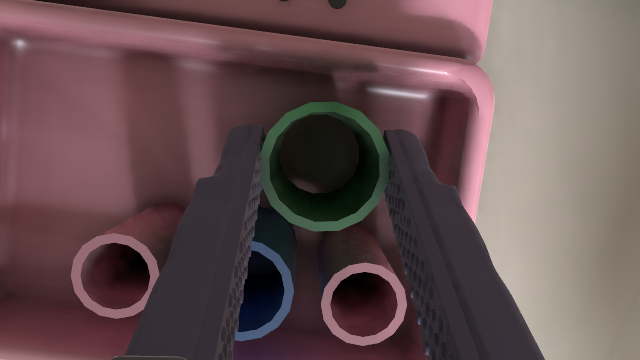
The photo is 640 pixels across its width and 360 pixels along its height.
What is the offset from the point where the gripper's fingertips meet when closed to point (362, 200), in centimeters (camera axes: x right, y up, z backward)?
(1.3, -1.7, 0.9)

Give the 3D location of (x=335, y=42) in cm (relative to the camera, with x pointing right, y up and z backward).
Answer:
(0.5, 4.8, -17.3)

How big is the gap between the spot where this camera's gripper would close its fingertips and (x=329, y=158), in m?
0.048

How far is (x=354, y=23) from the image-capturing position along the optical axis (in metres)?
0.185

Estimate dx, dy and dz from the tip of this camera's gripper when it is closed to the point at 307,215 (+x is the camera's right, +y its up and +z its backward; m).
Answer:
(-0.005, -0.022, 0.010)

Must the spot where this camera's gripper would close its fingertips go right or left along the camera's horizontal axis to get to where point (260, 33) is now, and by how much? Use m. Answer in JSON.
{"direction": "left", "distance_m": 0.022}

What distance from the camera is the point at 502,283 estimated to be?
9.7cm

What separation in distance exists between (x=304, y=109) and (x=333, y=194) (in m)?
0.061

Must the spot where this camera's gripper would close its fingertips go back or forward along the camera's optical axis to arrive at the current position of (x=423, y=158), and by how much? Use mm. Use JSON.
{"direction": "back", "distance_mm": 21}

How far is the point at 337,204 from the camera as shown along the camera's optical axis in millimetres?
178

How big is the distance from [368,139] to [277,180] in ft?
0.112

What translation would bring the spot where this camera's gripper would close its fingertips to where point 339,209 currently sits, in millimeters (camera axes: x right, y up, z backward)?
(6, -20, 0)

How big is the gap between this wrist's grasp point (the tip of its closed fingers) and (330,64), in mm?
31

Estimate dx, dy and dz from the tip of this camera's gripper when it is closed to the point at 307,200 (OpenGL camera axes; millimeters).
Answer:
(-6, -18, -20)

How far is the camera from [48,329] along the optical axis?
0.195m

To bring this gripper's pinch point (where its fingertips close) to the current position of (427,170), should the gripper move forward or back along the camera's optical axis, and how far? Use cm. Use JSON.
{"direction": "back", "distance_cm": 2.9}

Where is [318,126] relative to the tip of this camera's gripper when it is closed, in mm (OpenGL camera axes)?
(-2, 13, -46)

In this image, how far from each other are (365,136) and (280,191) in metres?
0.034

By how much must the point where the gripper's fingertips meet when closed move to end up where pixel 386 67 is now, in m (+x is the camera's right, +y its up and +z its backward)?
(0.022, 0.029, -0.005)

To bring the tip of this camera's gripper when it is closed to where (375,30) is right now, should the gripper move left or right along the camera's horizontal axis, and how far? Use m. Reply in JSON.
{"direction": "right", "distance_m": 0.020}
